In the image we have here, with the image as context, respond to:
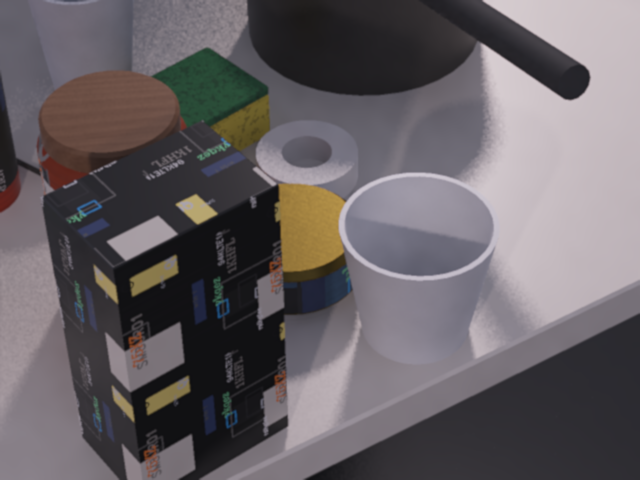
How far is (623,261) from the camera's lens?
94.5 cm

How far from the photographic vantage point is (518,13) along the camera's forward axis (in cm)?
113.8

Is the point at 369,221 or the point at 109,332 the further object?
the point at 369,221

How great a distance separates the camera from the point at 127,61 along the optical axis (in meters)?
1.041

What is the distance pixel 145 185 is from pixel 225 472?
17.8 cm

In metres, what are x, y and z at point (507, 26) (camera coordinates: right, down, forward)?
(0.111, -0.126, 0.930)

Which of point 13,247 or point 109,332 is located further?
point 13,247

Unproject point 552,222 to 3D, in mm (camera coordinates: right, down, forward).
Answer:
(143, -11, 972)

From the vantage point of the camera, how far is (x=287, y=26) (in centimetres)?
105.1

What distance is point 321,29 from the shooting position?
40.82 inches

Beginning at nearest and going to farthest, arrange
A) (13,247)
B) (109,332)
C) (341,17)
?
(109,332)
(13,247)
(341,17)

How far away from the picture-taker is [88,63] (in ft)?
3.344

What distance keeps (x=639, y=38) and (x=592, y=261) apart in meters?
0.237

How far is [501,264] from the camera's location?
944 millimetres

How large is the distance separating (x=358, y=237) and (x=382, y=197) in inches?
1.04

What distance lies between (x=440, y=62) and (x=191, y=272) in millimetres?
393

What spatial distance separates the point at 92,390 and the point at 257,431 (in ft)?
0.309

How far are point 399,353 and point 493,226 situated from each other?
0.090 metres

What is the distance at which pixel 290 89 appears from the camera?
1075 millimetres

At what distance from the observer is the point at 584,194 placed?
99.1 centimetres

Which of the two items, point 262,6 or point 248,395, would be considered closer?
point 248,395

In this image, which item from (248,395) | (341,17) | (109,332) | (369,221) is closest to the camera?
(109,332)

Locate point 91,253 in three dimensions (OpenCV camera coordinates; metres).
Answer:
(-0.103, 0.006, 0.708)
